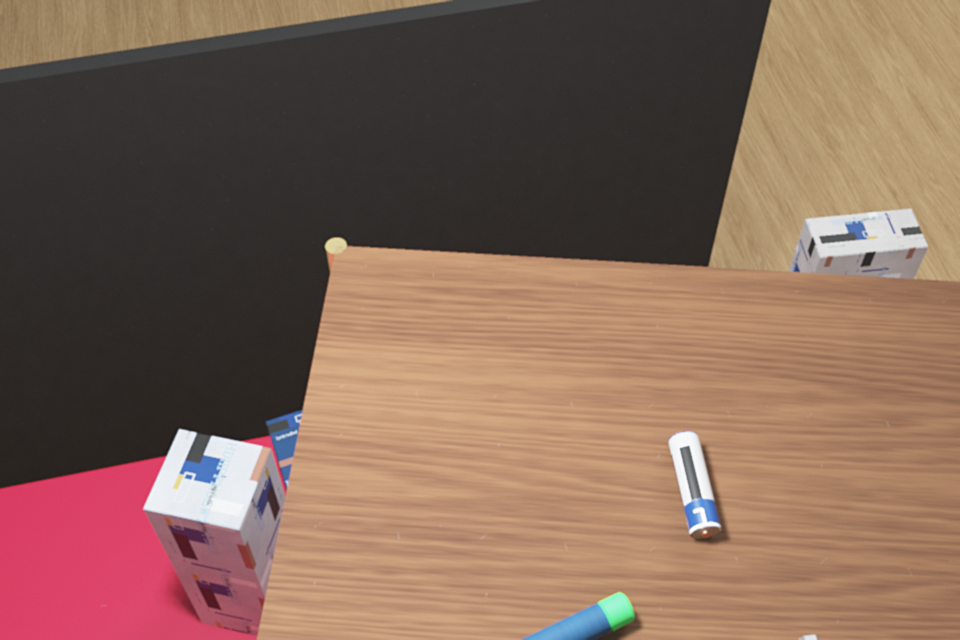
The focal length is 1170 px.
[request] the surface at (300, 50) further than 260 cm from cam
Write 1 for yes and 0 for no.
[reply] 0
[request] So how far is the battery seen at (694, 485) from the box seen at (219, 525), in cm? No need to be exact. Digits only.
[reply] 35
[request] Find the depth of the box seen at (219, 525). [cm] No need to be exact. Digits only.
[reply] 75
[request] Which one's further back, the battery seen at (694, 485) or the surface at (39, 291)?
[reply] surface at (39, 291)
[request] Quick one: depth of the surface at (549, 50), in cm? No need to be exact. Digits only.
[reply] 120
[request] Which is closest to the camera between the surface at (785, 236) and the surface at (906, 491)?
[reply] surface at (906, 491)
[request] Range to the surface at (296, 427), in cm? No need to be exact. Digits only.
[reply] 94
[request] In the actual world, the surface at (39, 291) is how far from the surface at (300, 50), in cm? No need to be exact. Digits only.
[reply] 44
